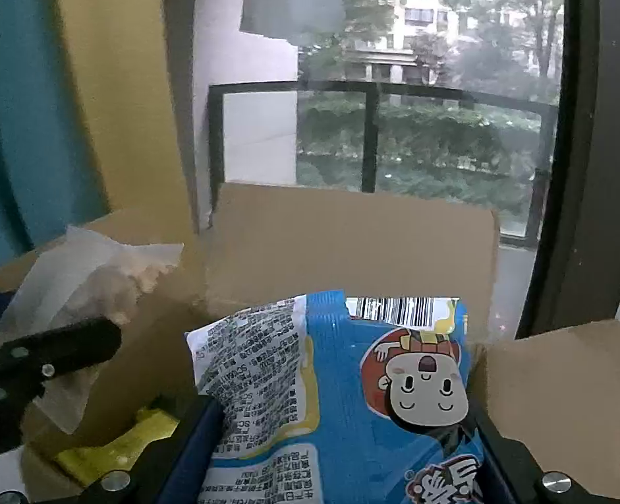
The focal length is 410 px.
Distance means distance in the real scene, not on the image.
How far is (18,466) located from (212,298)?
0.794 ft

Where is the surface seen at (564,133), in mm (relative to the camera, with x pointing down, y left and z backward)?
(-102, -204, -275)

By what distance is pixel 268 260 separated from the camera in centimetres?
36.9

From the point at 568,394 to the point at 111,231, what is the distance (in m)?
0.39

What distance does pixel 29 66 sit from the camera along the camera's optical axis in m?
0.29

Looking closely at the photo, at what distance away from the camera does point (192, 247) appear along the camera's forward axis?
371mm

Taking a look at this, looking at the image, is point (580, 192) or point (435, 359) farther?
point (580, 192)

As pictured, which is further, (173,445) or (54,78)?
(54,78)

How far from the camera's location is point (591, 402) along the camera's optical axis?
0.19 meters

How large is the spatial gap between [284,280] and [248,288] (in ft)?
0.12

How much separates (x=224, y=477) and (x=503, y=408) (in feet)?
0.69

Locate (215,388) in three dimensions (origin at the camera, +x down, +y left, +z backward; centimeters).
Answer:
(3.9, 2.8, -11.2)

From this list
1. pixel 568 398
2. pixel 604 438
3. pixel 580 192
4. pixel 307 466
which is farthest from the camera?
pixel 580 192

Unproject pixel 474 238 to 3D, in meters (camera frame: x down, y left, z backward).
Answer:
(-0.013, -0.134, -0.314)

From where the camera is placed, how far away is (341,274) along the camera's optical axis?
347 mm

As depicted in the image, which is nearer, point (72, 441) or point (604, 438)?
point (604, 438)

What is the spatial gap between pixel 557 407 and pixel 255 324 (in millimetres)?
201

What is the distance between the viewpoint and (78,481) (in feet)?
0.63

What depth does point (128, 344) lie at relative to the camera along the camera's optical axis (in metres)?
0.30

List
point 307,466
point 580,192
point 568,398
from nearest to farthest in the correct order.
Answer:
point 307,466 → point 568,398 → point 580,192

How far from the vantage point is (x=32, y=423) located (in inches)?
8.02

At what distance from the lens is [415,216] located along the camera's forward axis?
331 mm

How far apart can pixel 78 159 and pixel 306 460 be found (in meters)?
0.34
